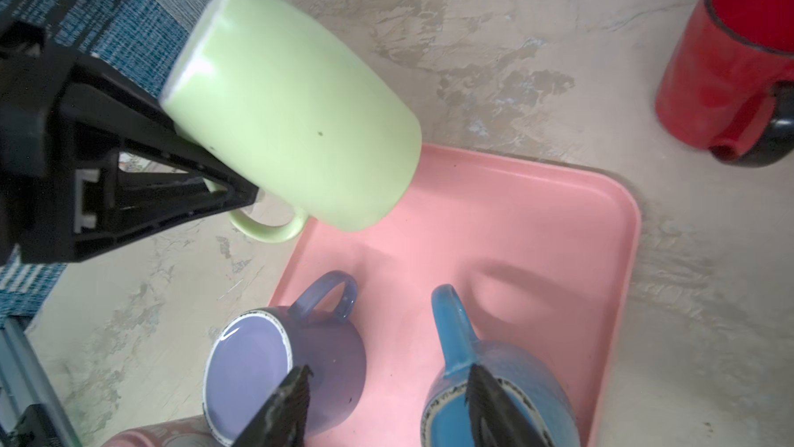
To slide the blue mug @ <468, 354> toward the red mug @ <736, 101>, which way do I push it, right or left, from the camera's view? Answer: right
If the photo were cut along a vertical line running between the red mug @ <736, 101> and the blue mug @ <468, 354>, which piece would hold the red mug @ <736, 101>, the left or right one? Answer: right
